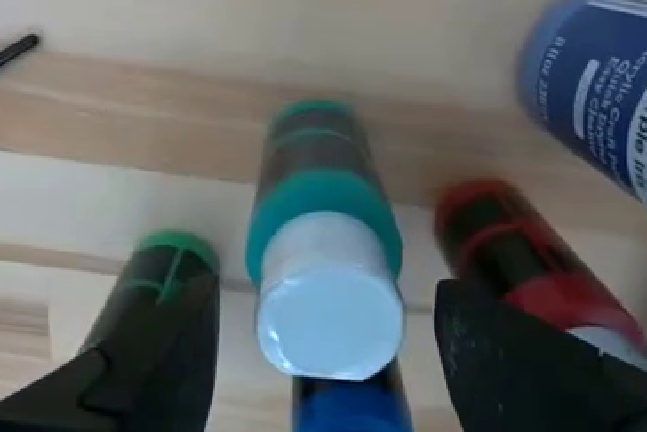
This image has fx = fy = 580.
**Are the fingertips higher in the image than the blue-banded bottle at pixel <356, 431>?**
Yes

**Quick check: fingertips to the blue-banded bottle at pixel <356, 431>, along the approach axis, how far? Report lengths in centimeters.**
1.8 centimeters

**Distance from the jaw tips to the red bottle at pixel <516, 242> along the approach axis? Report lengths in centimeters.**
4.7 centimeters

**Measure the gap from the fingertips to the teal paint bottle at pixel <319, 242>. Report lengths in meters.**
0.013 meters

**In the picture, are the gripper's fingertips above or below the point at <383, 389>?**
Above

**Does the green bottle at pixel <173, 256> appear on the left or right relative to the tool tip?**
Left

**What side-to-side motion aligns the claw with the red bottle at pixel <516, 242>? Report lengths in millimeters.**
Right 54 millimeters

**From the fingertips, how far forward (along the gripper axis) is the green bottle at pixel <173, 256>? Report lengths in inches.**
3.0 inches

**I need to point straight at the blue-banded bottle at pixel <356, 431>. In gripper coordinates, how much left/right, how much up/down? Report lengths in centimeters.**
Right 0.9 centimeters, down 4.8 centimeters

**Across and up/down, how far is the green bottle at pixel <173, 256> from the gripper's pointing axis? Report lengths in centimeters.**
Left 4.6 centimeters, down 2.8 centimeters

